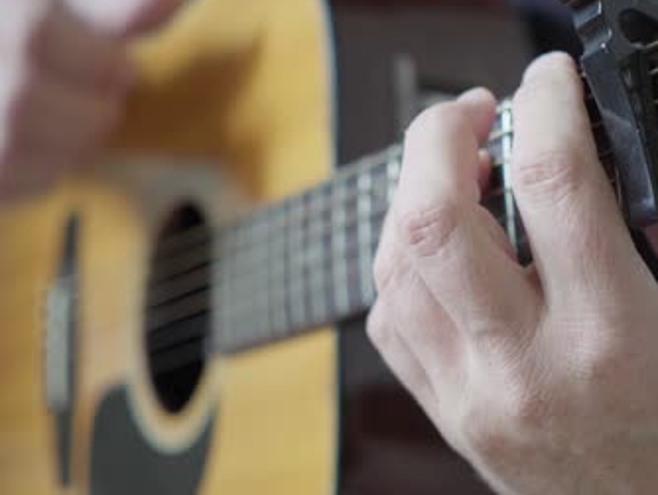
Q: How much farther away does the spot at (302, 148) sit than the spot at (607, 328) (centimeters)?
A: 24.9 centimeters
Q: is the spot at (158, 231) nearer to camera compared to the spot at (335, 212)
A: No
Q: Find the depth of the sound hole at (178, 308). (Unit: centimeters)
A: 91.9 centimeters
